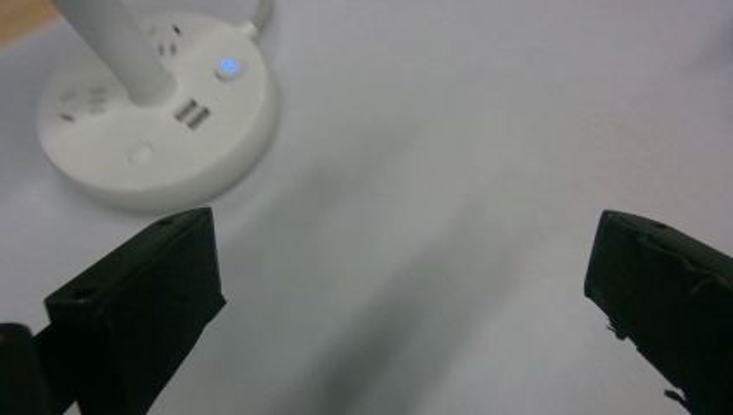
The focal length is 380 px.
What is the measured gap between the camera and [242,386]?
161 mm

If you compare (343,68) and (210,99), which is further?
(343,68)

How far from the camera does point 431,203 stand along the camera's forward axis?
198 millimetres

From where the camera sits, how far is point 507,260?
18.6cm

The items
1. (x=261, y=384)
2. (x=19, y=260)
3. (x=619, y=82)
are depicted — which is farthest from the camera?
(x=619, y=82)

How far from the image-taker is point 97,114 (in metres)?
0.182

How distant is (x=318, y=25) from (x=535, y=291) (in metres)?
0.210

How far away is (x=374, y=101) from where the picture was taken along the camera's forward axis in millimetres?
225

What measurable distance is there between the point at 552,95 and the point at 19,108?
12.56 inches

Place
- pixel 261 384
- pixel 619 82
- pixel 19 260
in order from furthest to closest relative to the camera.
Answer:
pixel 619 82
pixel 19 260
pixel 261 384

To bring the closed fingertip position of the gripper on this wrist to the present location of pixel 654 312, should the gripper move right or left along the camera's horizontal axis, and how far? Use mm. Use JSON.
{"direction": "right", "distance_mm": 44}

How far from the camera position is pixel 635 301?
7.4 centimetres

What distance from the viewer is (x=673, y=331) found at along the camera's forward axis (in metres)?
0.067

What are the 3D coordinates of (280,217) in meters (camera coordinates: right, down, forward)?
(-0.043, 0.005, 0.194)

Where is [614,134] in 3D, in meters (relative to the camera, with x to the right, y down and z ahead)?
(0.146, -0.043, 0.217)

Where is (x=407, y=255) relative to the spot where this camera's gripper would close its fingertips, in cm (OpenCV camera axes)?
(1.0, 1.7, 7.4)

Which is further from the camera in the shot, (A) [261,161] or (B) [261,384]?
(A) [261,161]

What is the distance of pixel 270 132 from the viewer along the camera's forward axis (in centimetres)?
20.1

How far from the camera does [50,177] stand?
7.92 inches

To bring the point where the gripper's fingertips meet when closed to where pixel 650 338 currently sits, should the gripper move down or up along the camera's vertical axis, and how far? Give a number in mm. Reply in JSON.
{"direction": "down", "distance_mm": 19}

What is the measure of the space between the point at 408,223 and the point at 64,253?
0.172m

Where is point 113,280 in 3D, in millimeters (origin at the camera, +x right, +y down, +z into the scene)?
(-41, 12, 61)

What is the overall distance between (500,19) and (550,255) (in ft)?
0.545

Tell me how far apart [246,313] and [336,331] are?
1.68 inches

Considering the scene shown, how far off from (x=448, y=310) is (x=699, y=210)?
0.149 m

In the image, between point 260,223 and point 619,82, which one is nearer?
point 260,223

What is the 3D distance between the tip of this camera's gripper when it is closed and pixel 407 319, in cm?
7.7
